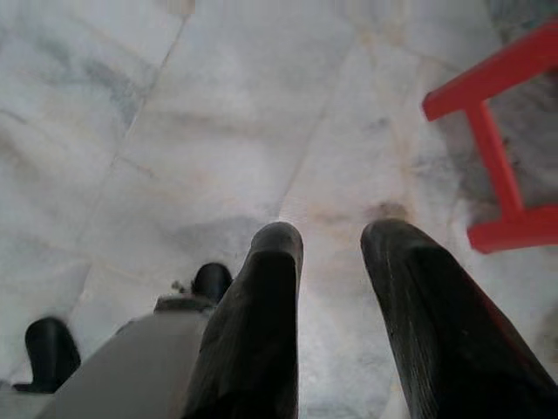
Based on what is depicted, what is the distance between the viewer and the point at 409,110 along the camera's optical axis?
2.347ft

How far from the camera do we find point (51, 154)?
64.9 centimetres

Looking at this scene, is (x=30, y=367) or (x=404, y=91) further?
(x=404, y=91)

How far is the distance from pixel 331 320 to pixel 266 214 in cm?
23.3

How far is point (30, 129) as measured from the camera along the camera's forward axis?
65.2 cm

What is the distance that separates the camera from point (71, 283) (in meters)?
0.62

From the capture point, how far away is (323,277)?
2.177 feet

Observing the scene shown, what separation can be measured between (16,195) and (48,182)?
60 millimetres

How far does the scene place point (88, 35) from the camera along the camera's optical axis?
681mm

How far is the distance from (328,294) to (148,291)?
12.93 inches

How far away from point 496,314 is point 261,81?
2.268 feet

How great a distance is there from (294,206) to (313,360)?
0.29m

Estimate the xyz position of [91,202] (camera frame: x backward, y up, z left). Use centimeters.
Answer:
(-64.4, 1.0, 34.8)

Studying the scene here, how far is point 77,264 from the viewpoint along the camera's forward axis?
0.63m

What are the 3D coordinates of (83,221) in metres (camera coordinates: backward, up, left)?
(-0.639, -0.025, 0.359)

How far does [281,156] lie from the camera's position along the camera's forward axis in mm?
682

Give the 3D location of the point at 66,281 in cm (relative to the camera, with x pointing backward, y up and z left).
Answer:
(-62.4, -13.1, 38.1)

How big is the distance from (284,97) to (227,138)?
0.14 meters

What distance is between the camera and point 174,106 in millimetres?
676
